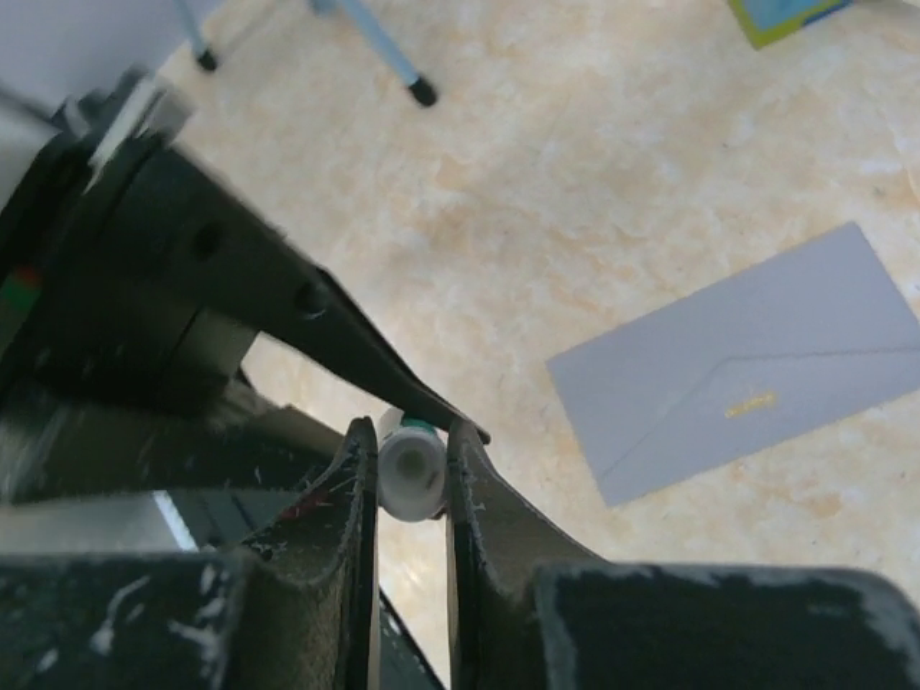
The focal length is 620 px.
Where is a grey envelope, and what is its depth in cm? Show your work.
Position in the image: (794, 344)
Edges: (579, 438), (902, 298)
Span in pixels = √((902 - 579)² + (438 - 298)²) = 352 px
Physical span ≈ 22.0 cm
Depth = focal length × physical span / span in pixels = 620 × 22.0 / 352 = 38.8 cm
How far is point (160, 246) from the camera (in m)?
0.107
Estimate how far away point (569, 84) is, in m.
0.481
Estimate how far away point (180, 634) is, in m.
0.031
